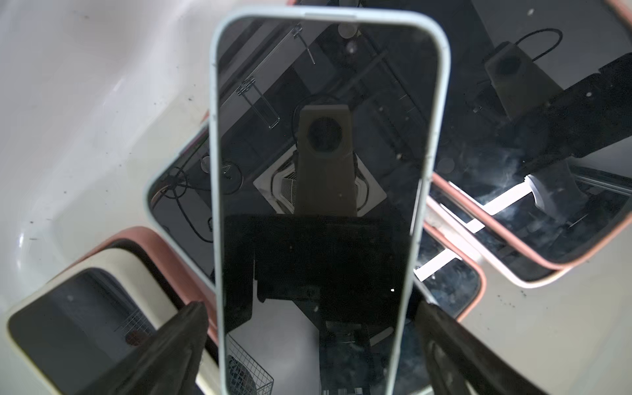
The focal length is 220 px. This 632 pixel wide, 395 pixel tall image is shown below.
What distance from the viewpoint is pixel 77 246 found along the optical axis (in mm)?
133

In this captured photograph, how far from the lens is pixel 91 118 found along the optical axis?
0.374ft

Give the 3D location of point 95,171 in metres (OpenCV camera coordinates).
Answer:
(-0.121, -0.010, 0.124)

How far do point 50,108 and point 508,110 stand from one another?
19.3 centimetres

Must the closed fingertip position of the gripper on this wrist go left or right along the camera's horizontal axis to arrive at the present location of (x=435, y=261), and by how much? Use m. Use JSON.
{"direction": "right", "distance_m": 0.066}

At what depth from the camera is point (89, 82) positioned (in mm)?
104

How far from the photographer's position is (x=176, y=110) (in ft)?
0.378

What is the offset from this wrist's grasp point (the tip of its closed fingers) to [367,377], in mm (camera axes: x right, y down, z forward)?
(24, 26, 1)

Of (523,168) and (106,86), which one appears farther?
(106,86)

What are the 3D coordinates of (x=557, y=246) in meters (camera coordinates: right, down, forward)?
(0.099, 0.021, 0.089)

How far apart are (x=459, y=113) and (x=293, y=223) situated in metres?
0.072

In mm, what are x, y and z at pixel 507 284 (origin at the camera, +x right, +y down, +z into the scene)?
(109, 49, 124)

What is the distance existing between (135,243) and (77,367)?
0.060 metres

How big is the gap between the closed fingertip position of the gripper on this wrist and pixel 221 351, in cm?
4.3

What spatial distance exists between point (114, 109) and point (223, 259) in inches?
3.83

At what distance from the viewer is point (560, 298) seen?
12.1 cm

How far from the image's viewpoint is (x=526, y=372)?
5.15 inches

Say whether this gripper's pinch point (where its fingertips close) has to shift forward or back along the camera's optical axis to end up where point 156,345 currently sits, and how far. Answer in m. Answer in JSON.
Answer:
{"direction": "back", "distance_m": 0.027}

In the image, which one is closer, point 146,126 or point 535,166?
point 535,166

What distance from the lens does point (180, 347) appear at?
7.6 centimetres

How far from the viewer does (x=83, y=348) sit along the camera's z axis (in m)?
0.102

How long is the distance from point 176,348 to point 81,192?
11.3cm

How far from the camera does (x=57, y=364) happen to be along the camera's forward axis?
0.105m

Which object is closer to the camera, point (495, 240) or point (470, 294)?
point (495, 240)
